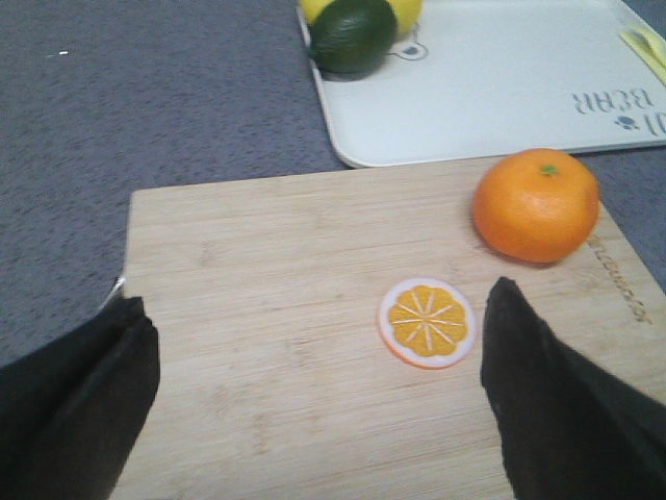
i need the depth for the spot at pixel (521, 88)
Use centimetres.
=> about 48.1 centimetres
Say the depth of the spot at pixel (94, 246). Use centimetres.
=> about 33.4 centimetres
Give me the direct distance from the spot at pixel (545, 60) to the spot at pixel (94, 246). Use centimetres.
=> about 44.7 centimetres
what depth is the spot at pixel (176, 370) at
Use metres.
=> about 0.269 metres
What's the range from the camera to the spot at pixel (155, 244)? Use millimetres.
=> about 319 millimetres
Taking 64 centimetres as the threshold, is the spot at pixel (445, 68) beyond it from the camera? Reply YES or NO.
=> NO
